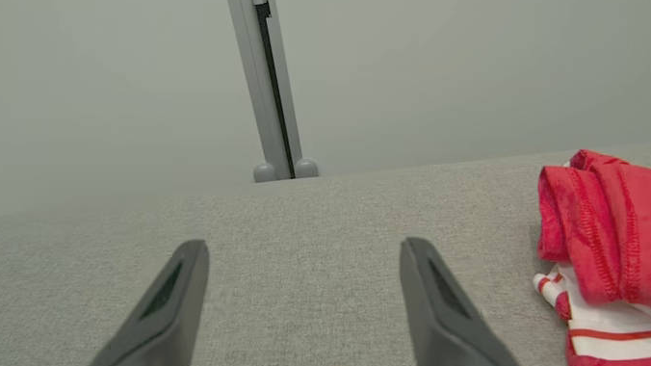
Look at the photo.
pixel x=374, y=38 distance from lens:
69.4 cm.
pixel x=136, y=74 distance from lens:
73.2 cm.
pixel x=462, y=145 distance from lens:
76.3 cm.
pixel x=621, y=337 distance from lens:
22.0 cm.
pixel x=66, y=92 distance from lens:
74.9 cm.
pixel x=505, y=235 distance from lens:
31.9 cm.
